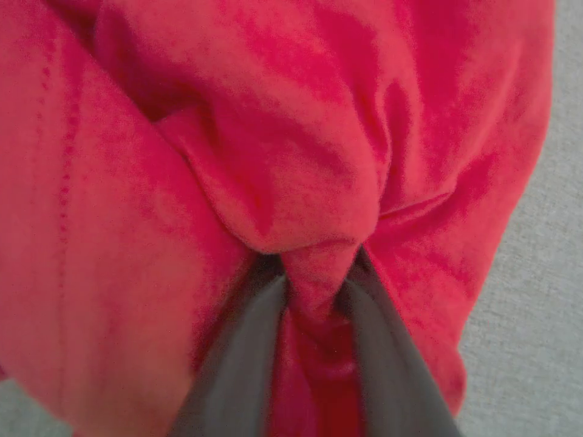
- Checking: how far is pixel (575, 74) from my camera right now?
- 4.3 inches
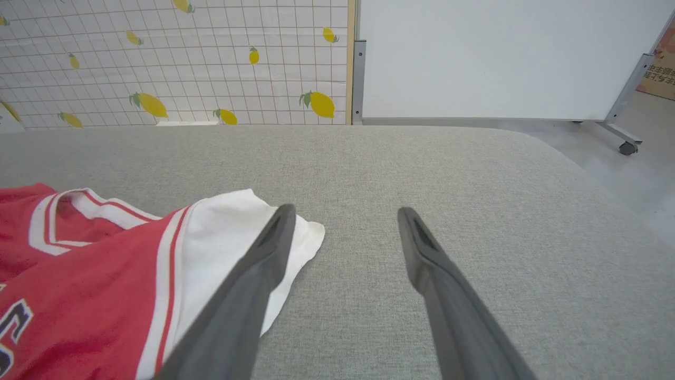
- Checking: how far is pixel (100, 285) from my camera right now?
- 6.6 inches
